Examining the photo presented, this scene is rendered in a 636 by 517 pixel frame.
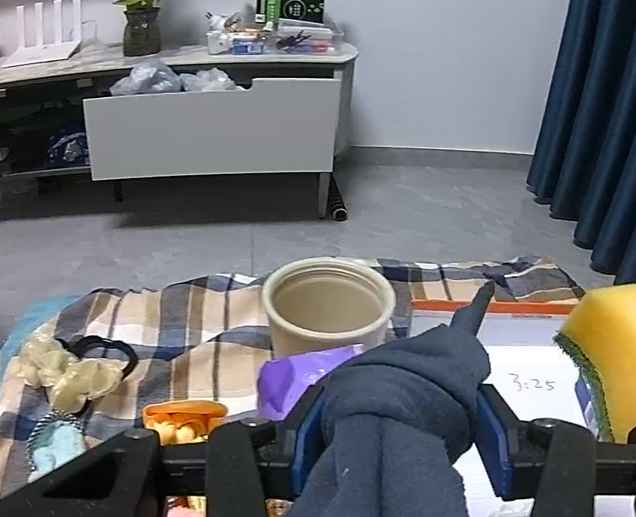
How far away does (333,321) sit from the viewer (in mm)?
391

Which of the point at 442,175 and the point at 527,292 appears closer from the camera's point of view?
the point at 527,292

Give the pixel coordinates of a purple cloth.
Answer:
[298,372]

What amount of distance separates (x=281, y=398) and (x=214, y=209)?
126.5cm

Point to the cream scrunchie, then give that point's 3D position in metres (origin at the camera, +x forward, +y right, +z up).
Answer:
(64, 372), at (0.368, -0.199, -0.084)

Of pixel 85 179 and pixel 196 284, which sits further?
pixel 85 179

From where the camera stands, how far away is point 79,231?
1.380 metres

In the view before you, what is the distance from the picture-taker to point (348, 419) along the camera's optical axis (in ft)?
0.381

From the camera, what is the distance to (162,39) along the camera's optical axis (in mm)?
1454

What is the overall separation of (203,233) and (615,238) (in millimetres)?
1090

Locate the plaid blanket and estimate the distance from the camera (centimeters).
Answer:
(135,319), 47.1 centimeters

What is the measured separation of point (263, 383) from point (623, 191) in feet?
3.944

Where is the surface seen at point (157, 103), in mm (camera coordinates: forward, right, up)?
(1131, -375, 349)

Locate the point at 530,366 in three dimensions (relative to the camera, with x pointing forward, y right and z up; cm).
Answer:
(43.5, 18.7, -9.6)

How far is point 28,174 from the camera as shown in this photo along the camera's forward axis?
1.302 meters

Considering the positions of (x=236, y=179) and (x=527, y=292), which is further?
(x=236, y=179)

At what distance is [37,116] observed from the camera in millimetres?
1273

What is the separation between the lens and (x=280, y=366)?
29.7cm

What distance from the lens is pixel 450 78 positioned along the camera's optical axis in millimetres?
1644

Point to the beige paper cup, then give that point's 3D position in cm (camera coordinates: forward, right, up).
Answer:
[327,315], at (39.1, 0.7, -4.3)

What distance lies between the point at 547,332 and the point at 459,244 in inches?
37.97

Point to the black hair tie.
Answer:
[103, 347]
